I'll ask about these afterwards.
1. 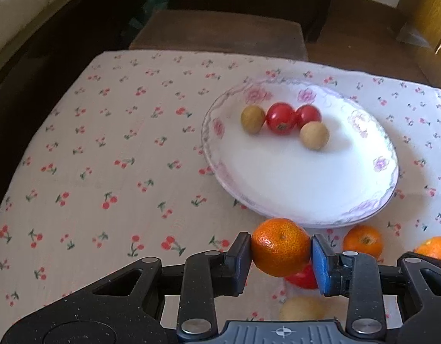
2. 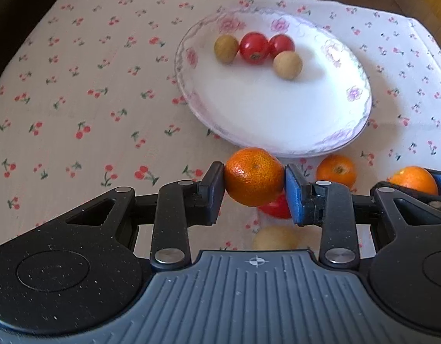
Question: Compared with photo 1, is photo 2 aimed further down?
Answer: yes

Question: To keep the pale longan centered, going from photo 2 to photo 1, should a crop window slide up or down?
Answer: down

